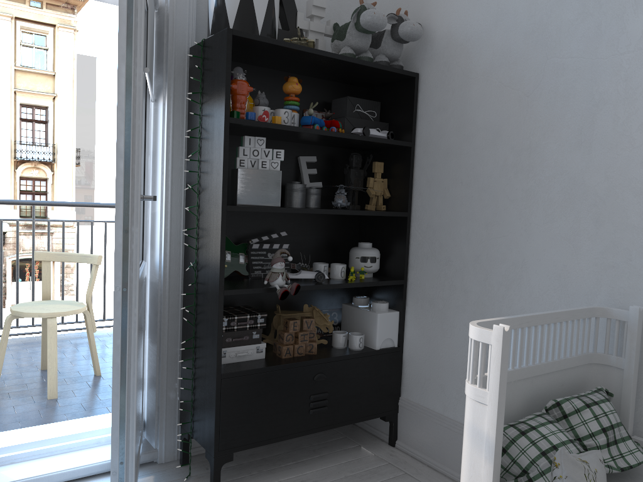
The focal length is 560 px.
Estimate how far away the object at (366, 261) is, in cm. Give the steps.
Endpoints: (365, 242), (365, 278)
Real size ≈ 16.3 cm
Size in the image = 278 − 242 = 36 px
Depth = focal length × real size ÷ size in the image = 560 × 16.3 ÷ 36 = 253.6 cm
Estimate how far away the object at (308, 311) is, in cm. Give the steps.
Endpoints: (262, 335), (330, 336)
Real size ≈ 29.8 cm
Size in the image = √((330 − 262)² + (336 − 335)²) = 68 px
Depth = focal length × real size ÷ size in the image = 560 × 29.8 ÷ 68 = 245.4 cm
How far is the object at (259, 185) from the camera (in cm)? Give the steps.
Endpoints: (232, 187), (281, 187)
Real size ≈ 19.0 cm
Size in the image = 281 − 232 = 49 px
Depth = focal length × real size ÷ size in the image = 560 × 19.0 ÷ 49 = 217.1 cm
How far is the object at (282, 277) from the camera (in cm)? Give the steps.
Endpoints: (282, 248), (282, 300)
Real size ≈ 19.7 cm
Size in the image = 300 − 248 = 52 px
Depth = focal length × real size ÷ size in the image = 560 × 19.7 ÷ 52 = 212.2 cm
